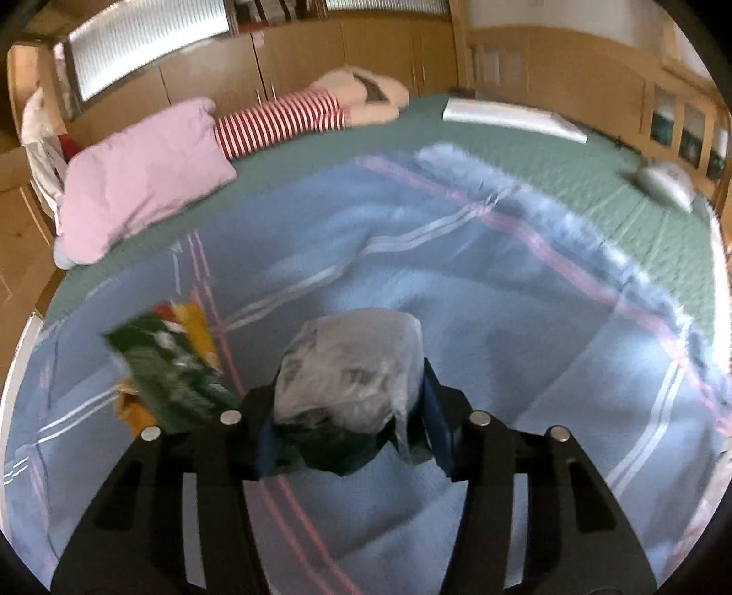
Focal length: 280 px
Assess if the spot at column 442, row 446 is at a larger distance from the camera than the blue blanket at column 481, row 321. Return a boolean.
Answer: False
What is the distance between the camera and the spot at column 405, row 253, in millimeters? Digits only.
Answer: 271
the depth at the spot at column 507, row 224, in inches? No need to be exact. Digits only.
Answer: 11
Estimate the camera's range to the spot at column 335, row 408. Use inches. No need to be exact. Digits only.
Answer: 3
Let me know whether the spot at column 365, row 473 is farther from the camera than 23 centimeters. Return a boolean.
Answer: False
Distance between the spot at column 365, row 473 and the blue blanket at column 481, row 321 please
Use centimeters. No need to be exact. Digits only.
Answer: 14
